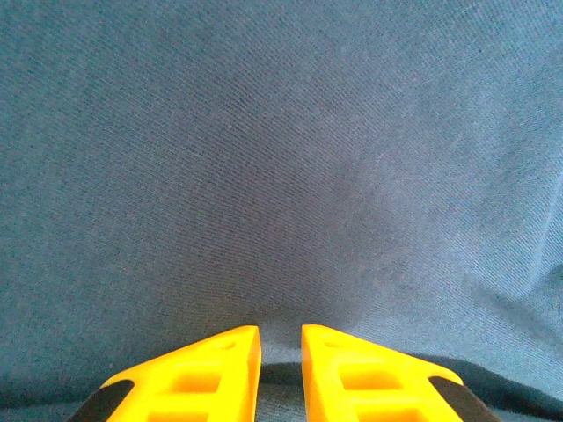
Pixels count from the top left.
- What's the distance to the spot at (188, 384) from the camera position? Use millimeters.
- approximately 71 millimeters
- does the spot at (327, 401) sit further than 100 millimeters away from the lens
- no
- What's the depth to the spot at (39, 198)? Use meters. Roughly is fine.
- approximately 0.07 meters
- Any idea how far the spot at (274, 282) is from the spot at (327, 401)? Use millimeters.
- approximately 37 millimeters
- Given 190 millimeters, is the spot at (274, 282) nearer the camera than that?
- yes
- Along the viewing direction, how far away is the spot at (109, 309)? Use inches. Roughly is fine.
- approximately 3 inches
